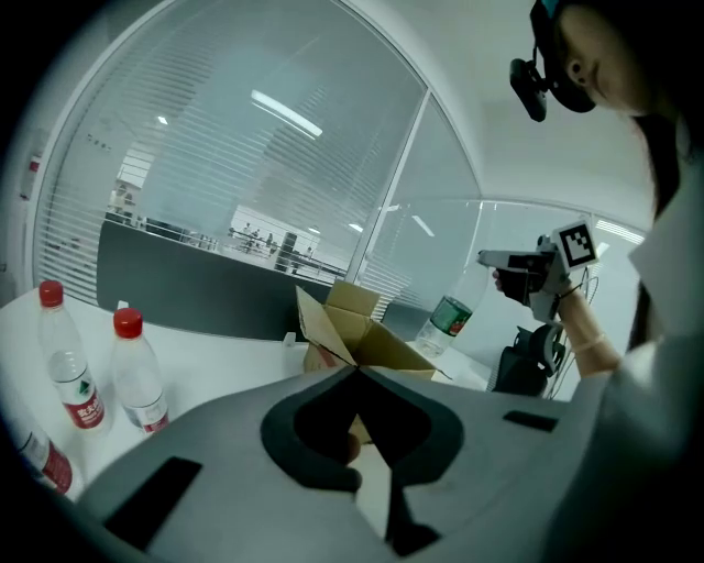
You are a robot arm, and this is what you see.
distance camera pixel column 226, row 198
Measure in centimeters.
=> 39 cm
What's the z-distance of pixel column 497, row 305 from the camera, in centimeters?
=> 123 cm
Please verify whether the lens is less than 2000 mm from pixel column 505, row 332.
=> Yes
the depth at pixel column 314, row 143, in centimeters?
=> 47 cm
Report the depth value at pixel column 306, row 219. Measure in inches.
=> 22 in
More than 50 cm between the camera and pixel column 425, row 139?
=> Yes
